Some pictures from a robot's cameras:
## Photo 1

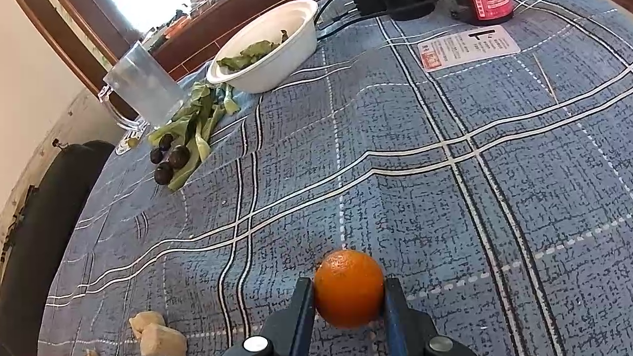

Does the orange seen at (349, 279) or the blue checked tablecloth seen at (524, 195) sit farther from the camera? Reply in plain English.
Of the orange seen at (349, 279) and the blue checked tablecloth seen at (524, 195), the one sitting further away is the blue checked tablecloth.
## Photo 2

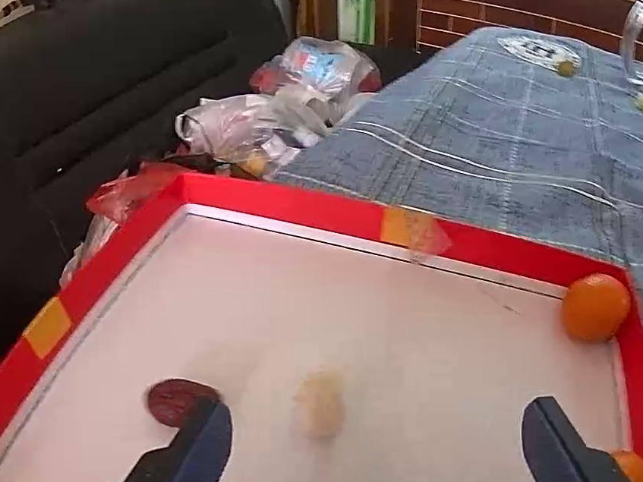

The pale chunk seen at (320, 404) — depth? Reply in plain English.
The depth of the pale chunk seen at (320, 404) is 15.9 centimeters.
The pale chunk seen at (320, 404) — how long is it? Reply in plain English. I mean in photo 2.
The real-world length of the pale chunk seen at (320, 404) comes to approximately 2.5 centimeters.
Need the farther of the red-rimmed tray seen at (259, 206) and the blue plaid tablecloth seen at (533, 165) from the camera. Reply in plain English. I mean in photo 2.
Comparing the red-rimmed tray seen at (259, 206) with the blue plaid tablecloth seen at (533, 165), the object at greater depth is the blue plaid tablecloth.
